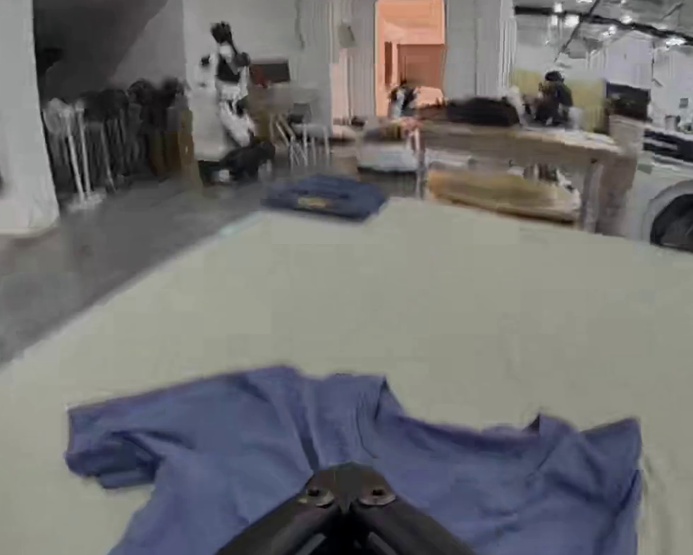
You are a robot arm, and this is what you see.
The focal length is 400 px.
In three-dimensional space, how far apart are pixel [333, 289] and pixel [333, 391] in cm? Return JSON.
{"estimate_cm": 23.3}
Tell me the distance from the viewpoint to pixel [98, 242]. Measure in cm. Return JSON.
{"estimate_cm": 248.4}
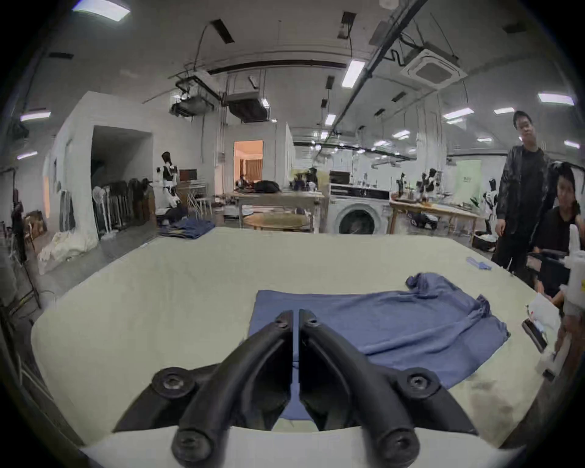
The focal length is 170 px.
In three-dimensional space, how far apart are pixel [232, 178] and pixel [311, 297] in cm? Return JSON.
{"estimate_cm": 649.7}
Tell me the distance from the viewpoint to pixel [232, 178]. Measure in cm. Return JSON.
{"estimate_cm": 605.9}
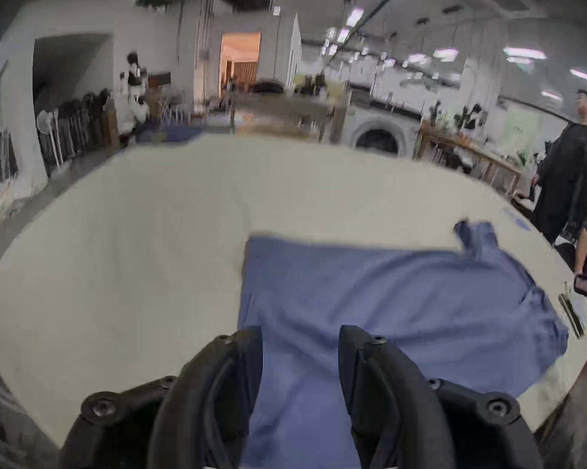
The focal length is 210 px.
In three-dimensional space, how far apart are pixel [222, 321] and pixel [448, 251] in cm? Return JSON.
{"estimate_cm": 43.6}
Tell me the distance from the viewpoint to pixel [222, 321]. Measure in cm. Return JSON.
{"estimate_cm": 22.9}
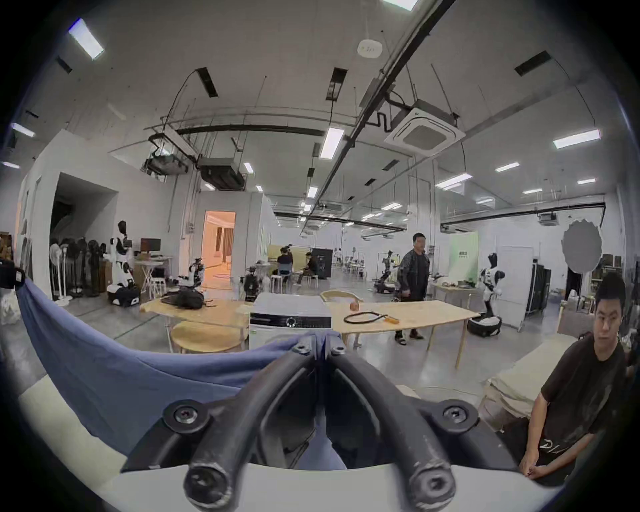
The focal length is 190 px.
In three-dimensional space, how far apart are pixel [421, 289] and pixel [234, 270] in cm? Return JSON.
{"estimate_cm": 539.7}
Tell me the distance from the viewpoint to pixel [252, 257]. Measure in cm. Return JSON.
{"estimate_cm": 587.8}
